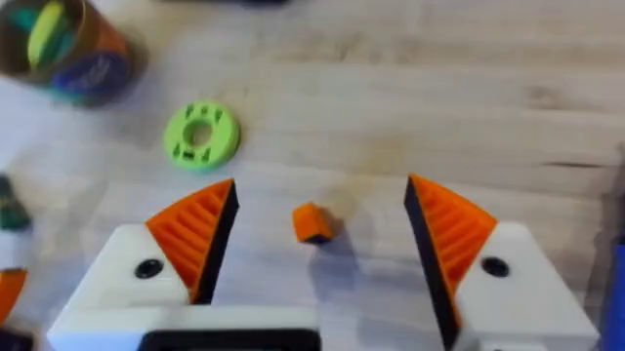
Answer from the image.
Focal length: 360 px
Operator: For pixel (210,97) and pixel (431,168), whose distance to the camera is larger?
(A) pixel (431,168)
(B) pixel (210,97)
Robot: B
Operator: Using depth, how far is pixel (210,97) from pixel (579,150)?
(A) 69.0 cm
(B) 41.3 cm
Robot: B
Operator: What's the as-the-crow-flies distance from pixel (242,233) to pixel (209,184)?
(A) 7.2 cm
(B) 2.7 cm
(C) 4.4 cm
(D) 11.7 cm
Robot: A
